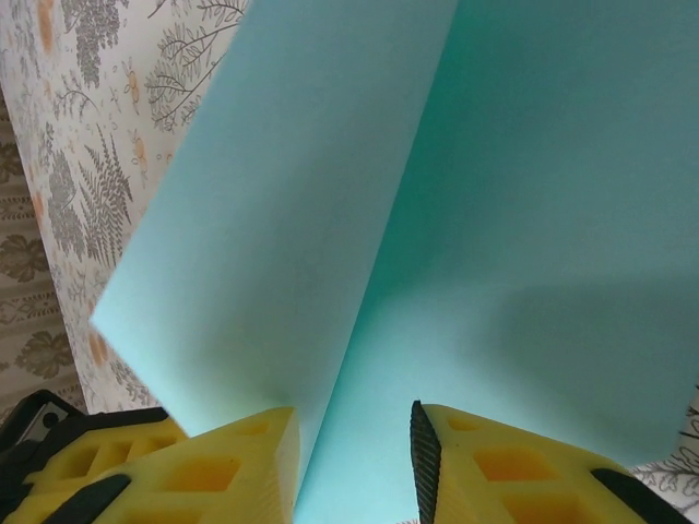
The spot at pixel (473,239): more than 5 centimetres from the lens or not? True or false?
true
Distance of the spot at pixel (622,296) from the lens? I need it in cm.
approx. 8.4 centimetres
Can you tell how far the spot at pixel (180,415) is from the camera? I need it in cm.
approx. 10.9 centimetres
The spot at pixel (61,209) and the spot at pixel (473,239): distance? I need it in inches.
approx. 18.2 inches
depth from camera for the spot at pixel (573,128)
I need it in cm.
approx. 8.4 centimetres
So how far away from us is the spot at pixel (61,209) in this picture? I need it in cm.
approx. 42.9 centimetres
